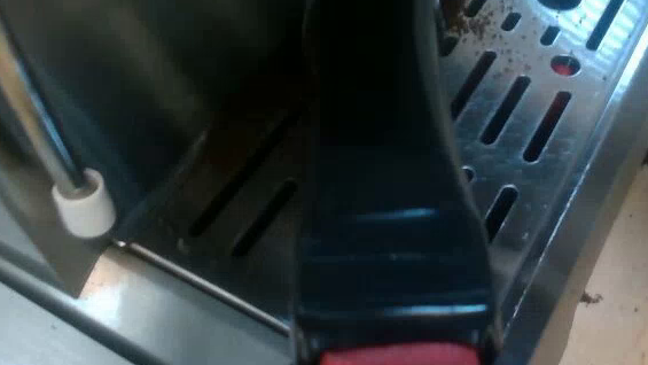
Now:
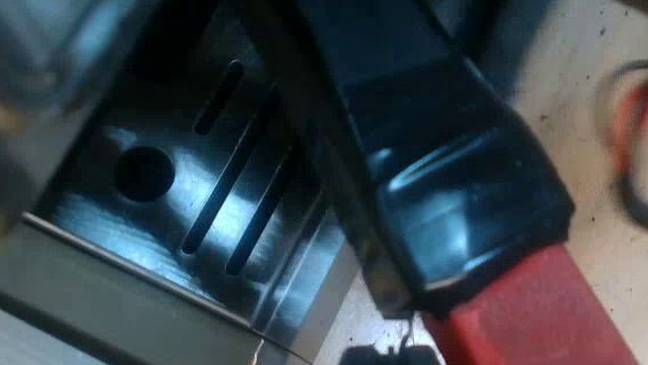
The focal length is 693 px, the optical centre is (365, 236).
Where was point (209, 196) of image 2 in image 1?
hidden
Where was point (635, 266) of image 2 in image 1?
out of view
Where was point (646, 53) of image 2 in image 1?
out of view
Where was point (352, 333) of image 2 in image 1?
out of view
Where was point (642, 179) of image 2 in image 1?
out of view
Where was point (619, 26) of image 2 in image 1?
out of view
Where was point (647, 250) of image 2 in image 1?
out of view
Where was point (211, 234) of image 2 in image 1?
hidden
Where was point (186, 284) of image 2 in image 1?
hidden
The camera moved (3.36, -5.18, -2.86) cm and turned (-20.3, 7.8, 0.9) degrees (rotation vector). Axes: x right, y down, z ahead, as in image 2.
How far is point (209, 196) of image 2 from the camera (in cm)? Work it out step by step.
Same point in image 1: hidden, so can't triangulate
Depth ≈ 22.9 cm
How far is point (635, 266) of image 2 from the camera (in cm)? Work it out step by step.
Same point in image 1: out of view, so can't triangulate
Depth ≈ 30.4 cm
